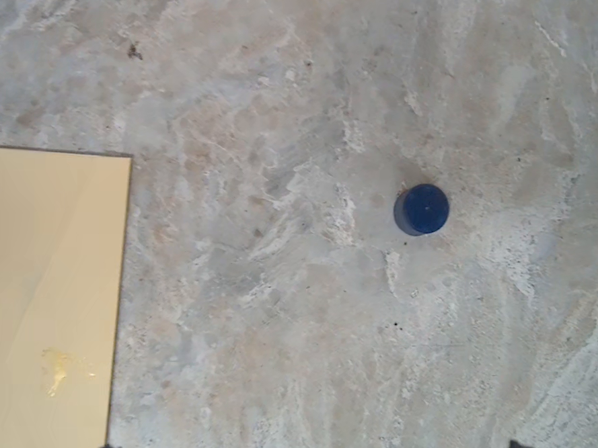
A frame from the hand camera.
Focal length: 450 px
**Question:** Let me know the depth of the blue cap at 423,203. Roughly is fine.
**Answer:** About 24 cm.

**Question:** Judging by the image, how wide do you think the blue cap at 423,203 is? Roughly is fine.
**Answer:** About 3 cm.

